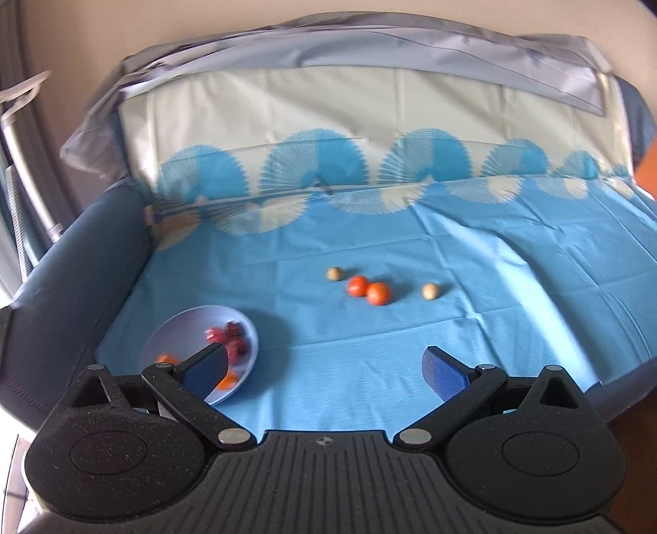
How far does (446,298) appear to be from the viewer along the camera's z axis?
476 millimetres

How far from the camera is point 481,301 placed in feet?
1.503

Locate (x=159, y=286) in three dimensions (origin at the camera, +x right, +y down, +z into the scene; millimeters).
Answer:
(-352, 22, 582)

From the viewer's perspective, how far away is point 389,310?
475 millimetres

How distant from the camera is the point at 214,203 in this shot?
743 millimetres

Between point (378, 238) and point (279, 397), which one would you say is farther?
point (378, 238)

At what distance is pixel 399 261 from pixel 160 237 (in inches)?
24.00

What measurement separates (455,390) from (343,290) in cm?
42.3

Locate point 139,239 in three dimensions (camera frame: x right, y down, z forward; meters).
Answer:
(-0.463, -0.088, 0.658)

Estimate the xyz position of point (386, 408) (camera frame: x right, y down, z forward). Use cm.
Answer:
(7.4, 16.5, 35.2)

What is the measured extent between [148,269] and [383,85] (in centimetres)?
70.7

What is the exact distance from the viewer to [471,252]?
55.1 cm

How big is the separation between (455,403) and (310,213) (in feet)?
2.205

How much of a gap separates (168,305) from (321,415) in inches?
14.42

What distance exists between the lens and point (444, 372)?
0.108 metres

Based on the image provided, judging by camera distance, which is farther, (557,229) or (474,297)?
(557,229)

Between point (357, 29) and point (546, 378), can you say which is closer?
point (546, 378)

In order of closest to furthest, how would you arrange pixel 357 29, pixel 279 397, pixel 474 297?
pixel 279 397, pixel 474 297, pixel 357 29

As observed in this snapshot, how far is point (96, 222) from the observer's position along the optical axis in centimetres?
55.0

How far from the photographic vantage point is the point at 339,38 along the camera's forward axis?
558 mm

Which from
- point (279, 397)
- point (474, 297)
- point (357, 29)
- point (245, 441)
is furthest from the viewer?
point (357, 29)

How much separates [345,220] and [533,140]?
0.627 m

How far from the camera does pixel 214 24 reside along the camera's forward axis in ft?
1.985
